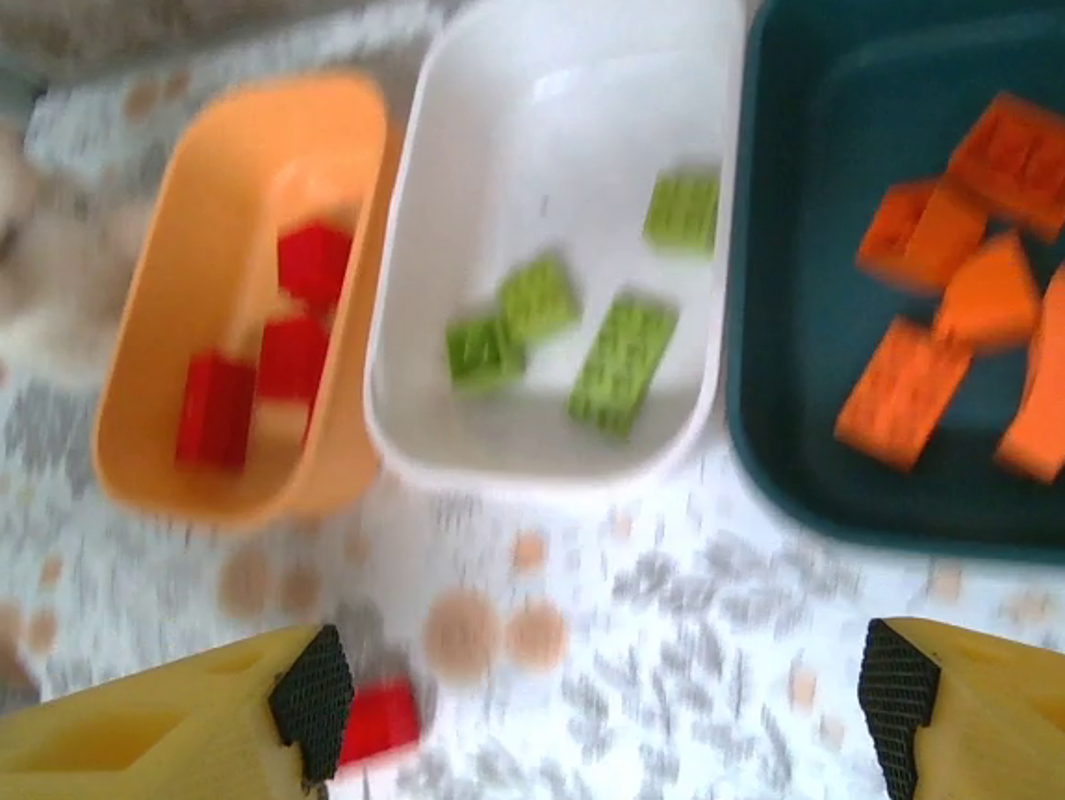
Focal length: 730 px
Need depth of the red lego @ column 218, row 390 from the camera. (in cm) Looks like 41.7 cm.
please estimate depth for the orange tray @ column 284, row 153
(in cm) Around 45.4 cm.
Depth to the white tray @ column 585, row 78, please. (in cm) Approximately 38.9 cm.
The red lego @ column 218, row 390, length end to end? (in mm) around 62 mm
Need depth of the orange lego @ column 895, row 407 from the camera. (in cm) That's 27.7 cm.
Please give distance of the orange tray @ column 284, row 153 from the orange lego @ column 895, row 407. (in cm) Roughly 39.0 cm.
